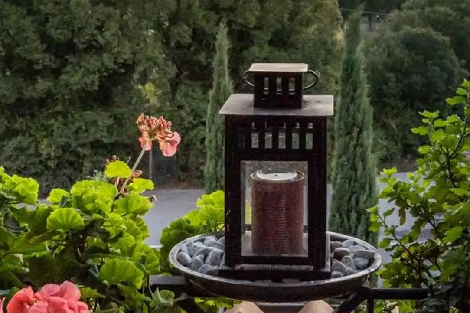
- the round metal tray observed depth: 1.60 metres
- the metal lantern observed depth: 1.65 metres
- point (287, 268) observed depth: 1.64 metres
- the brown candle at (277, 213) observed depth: 1.65 metres
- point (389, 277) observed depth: 1.79 metres
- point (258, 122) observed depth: 1.62 metres
